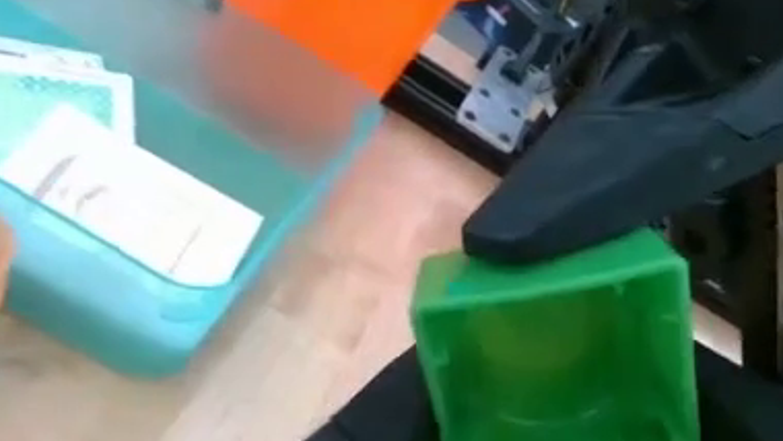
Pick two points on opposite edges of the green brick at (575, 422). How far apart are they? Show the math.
Actual size ≈ 3.1 cm
Opposite edges: (439, 432), (698, 414)
Apparent size = √((698 - 439)² + (432 - 414)²) = 260 px
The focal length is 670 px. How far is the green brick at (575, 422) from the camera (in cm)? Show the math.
Depth = focal length × actual size / apparent size = 670 × 3.1 / 260 = 8.0 cm
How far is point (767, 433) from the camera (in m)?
0.07
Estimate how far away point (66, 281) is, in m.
0.23
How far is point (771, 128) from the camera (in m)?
0.10
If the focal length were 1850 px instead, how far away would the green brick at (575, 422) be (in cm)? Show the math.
Depth = focal length × actual size / apparent size = 1850 × 3.1 / 260 = 22.1 cm
